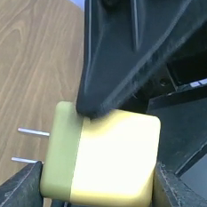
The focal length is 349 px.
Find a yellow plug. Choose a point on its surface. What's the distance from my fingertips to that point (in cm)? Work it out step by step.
Where the fingertips would meet: pixel (97, 170), depth ≈ 14.9 cm
Yellow plug: pixel (107, 158), depth ≈ 13.8 cm
Forward = object depth - fingertip depth = 13.8 - 14.9 = -1.1 cm
Right of the fingertips ≈ 0.4 cm
Down from the fingertips ≈ -0.6 cm
Total distance = √(forward² + right² + down²) = √((-1.1)² + 0.4² + (-0.6)²) = 1.3 cm
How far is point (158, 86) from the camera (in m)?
0.21
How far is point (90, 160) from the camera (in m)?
0.14
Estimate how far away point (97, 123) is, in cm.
14.2
